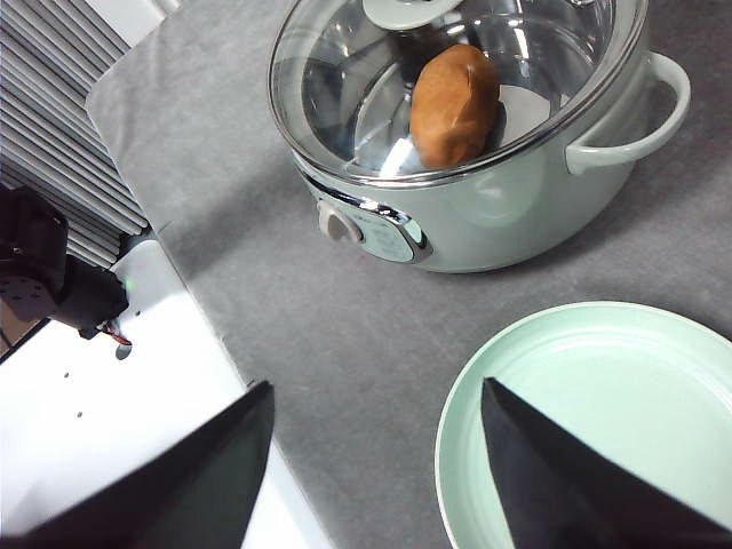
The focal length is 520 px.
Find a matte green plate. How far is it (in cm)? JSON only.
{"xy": [634, 378], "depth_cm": 32.2}
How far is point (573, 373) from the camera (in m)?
0.336
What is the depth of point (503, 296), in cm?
38.2
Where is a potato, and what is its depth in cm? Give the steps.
Position in the image: (455, 90)
Edges: (412, 104), (497, 110)
Size in the image = sqrt((497 - 412)^2 + (110 - 104)^2) = 85 px
True size: about 6.2 cm
Distance from the camera = focal length * true size / size in the image = 520 * 6.2 / 85 = 37.9 cm
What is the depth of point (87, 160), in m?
1.463
